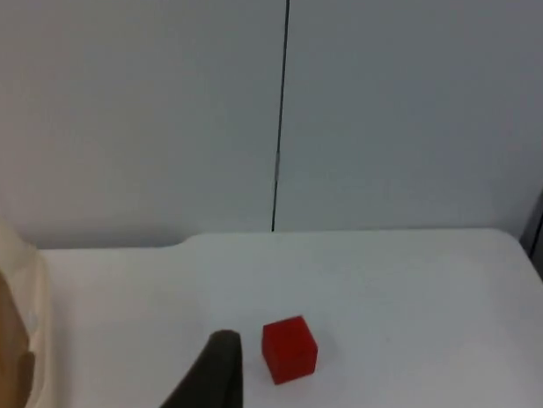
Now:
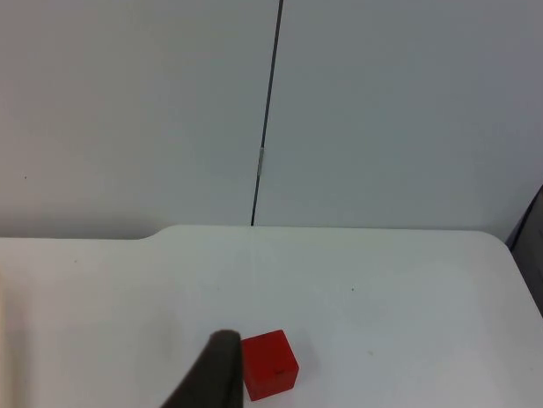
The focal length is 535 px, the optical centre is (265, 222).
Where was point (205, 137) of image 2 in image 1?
[225, 146]
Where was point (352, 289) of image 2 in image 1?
[369, 284]
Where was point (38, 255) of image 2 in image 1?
[76, 262]
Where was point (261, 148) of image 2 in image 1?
[277, 153]
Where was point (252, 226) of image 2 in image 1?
[272, 231]
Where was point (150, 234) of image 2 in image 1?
[178, 243]
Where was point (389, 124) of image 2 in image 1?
[394, 125]
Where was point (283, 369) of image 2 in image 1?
[304, 352]
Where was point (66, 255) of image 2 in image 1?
[102, 262]
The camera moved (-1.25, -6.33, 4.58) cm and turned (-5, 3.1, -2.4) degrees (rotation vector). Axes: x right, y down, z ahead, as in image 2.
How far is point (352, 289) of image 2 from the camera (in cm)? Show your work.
Match in image 1: (369, 284)
Lens distortion: small
Without the rotation = (369, 284) rotated by (5, -3.1, 2.4) degrees = (337, 240)
Parallax in y = 240 - 289 = -49 px
Pixels from centre = 240 - 222 = 18 px
Depth = (focal length * move down - pixels from centre * move ahead) / parallax = (535 * (-6.33) - 18 * 4.58) / (-49) = (-3386.55 - 82.44) / (-49) = -3468.99 / (-49) = 70.8 cm
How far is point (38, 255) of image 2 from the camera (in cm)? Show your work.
Match in image 1: (76, 262)
Lens distortion: small
Without the rotation = (76, 262) rotated by (5, -3.1, 2.4) degrees = (43, 207)
Parallax in y = 207 - 255 = -48 px
Pixels from centre = 207 - 222 = -15 px
Depth = (focal length * move down - pixels from centre * move ahead) / parallax = (535 * (-6.33) - (-15) * 4.58) / (-48) = (-3386.55 - (-68.7)) / (-48) = -3317.85 / (-48) = 69.1 cm
